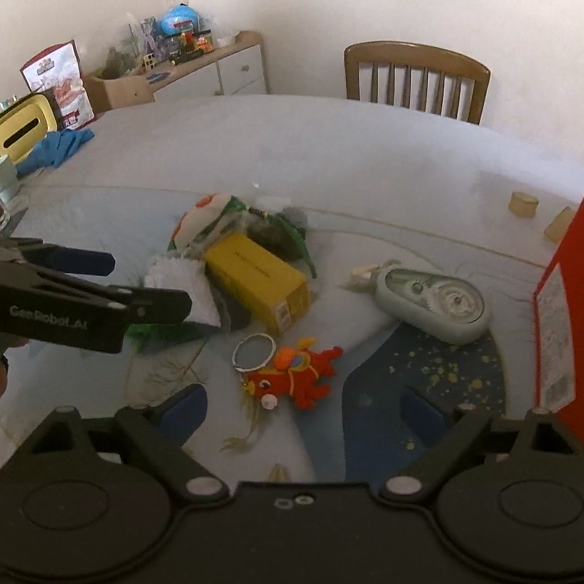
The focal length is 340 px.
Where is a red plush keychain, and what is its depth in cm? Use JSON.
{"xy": [299, 377], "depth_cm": 18.4}
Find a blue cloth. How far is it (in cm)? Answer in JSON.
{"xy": [56, 148], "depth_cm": 44.7}
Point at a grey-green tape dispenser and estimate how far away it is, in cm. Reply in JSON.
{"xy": [435, 304], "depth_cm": 20.5}
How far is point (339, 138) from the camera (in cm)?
37.5
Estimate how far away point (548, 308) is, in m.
0.186
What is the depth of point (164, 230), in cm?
29.3
